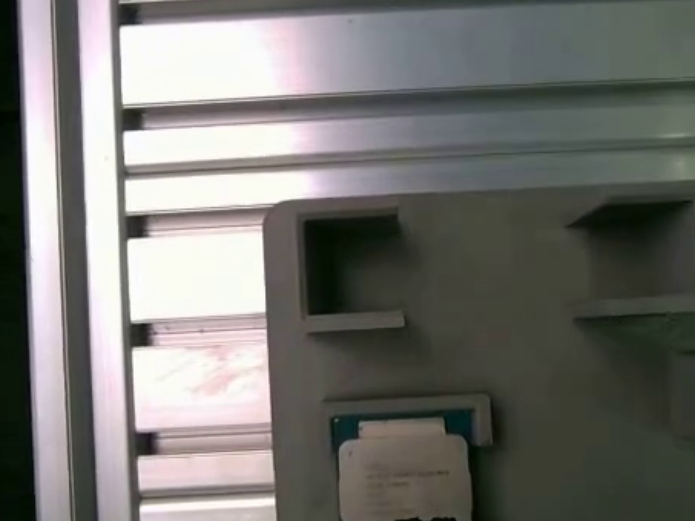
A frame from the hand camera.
What's the camera depth reading for point (x=419, y=290) in cm? Number only. -> 21.5
What's the camera depth reading for point (x=108, y=252) in cm? Number only. -> 22.9
Estimate depth: point (x=626, y=475). Give it in cm. Number only. -> 20.3
Let me know the depth of point (x=431, y=403). Give it in cm. Number only. -> 19.9
Point (x=431, y=403) from point (x=602, y=146), distance in cm? Number only. -> 11.5
So how far away from us is point (x=602, y=146) in this picture in cm? Number only. -> 22.3
